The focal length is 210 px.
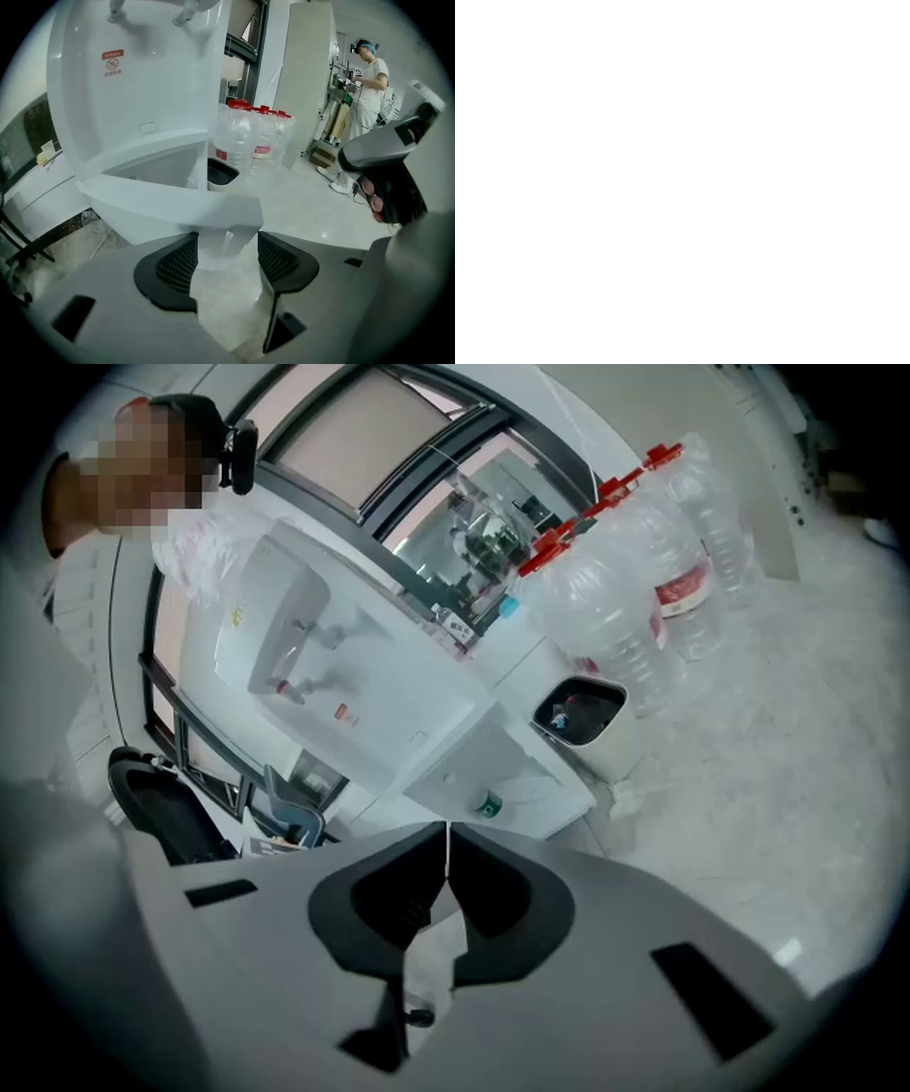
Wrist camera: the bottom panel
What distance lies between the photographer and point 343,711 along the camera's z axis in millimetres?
354

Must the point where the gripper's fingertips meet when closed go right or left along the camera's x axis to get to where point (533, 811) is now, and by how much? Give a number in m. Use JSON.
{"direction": "right", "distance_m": 0.221}

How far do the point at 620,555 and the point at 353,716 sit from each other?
24.20 inches

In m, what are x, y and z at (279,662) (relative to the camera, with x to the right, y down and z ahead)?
(-0.287, -0.098, 0.297)

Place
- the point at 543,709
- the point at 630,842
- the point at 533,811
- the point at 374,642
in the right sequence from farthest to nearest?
the point at 543,709
the point at 533,811
the point at 630,842
the point at 374,642

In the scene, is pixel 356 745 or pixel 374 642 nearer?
pixel 374 642

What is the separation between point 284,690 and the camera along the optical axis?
28.3cm

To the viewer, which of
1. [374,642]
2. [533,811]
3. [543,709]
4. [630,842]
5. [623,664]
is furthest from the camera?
[543,709]

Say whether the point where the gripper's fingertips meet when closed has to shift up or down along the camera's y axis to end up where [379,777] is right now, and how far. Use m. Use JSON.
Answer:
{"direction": "down", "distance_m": 0.057}

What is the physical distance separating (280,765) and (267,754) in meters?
0.125

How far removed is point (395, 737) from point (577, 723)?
17.58 inches

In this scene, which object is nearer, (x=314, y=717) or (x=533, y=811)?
(x=314, y=717)

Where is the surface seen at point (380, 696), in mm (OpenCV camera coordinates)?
(-117, -42, 343)

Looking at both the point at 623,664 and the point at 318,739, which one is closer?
the point at 318,739

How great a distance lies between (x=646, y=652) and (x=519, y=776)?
43.2 cm

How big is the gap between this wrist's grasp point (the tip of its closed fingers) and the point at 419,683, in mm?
258

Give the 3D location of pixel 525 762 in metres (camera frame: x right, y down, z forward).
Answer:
(0.185, 0.103, 0.517)

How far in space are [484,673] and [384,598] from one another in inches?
17.85

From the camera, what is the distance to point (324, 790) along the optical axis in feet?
5.094

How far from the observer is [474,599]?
1.002 meters

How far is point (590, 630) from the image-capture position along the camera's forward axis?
1.278ft

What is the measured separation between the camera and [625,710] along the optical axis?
1.154 ft

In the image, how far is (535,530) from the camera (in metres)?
0.596

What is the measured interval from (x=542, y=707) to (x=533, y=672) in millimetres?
127

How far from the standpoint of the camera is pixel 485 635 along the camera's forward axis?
2.616ft

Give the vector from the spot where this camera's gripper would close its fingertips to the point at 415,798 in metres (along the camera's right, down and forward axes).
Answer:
(-0.071, 0.116, 0.348)

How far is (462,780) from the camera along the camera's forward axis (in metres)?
0.504
